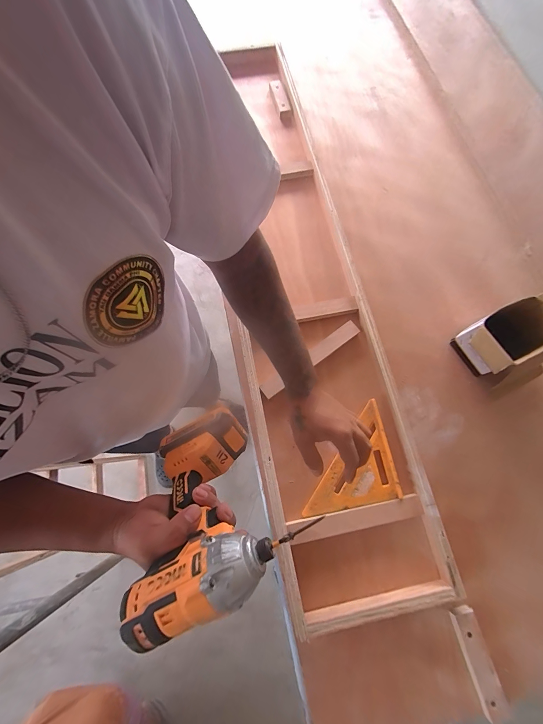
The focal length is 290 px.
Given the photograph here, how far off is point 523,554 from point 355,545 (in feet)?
0.983

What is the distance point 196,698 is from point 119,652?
1.256 ft

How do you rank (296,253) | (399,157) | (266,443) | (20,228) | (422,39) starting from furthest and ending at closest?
(422,39) > (399,157) > (296,253) > (266,443) > (20,228)

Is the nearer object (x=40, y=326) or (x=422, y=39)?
(x=40, y=326)

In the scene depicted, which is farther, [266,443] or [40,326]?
[266,443]

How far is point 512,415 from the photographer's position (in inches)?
22.66

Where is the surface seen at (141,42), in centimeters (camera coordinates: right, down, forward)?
(-6.6, -16.3, 14.5)

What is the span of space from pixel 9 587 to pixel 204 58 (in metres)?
1.806

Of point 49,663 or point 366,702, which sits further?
point 49,663

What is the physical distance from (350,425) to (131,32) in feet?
1.387

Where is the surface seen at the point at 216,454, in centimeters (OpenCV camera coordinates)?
(-7.5, 12.6, 38.9)

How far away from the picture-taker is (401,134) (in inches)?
31.08

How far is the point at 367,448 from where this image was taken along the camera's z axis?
0.429 meters

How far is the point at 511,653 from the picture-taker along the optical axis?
1.485 ft

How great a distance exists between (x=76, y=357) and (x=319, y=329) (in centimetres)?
47.4

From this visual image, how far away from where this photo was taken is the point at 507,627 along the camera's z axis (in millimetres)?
466

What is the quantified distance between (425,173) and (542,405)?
2.052ft

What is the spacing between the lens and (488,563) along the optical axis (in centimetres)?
50.4

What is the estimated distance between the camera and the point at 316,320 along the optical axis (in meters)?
0.630

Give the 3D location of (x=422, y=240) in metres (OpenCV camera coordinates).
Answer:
(0.361, -0.290, 0.684)

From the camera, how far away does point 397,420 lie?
0.542 metres

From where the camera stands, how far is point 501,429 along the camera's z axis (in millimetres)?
571

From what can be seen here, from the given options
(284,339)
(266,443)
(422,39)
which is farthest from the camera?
(422,39)
